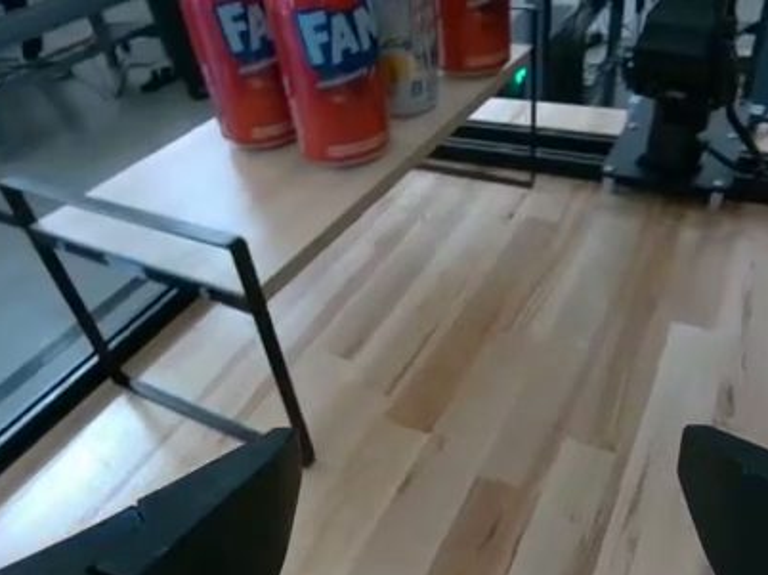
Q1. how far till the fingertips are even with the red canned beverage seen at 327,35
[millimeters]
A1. Approx. 305 millimeters

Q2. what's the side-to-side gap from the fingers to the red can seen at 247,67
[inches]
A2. 5.5 inches left

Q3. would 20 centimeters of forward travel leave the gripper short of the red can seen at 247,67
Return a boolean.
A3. True

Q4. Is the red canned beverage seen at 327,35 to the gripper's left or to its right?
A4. Left

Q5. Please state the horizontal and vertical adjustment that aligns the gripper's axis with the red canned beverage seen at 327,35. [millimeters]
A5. 77 millimeters left / 105 millimeters up

